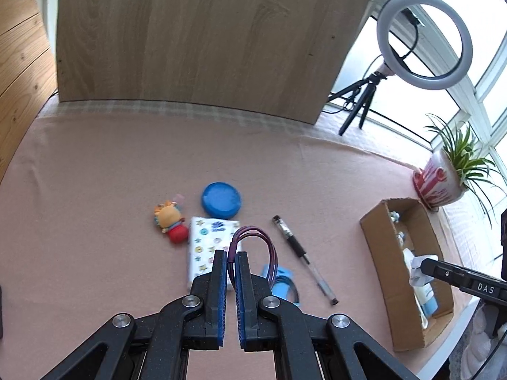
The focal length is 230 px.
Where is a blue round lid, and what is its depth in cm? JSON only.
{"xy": [221, 200], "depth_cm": 27.9}
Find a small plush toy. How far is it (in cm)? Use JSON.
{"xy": [171, 222], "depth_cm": 24.2}
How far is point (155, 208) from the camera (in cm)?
24.8
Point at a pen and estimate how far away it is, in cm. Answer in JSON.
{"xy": [304, 258], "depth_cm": 27.5}
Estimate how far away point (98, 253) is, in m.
0.211
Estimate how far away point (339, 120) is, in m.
0.551
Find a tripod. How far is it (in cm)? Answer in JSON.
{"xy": [369, 90], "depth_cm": 42.7}
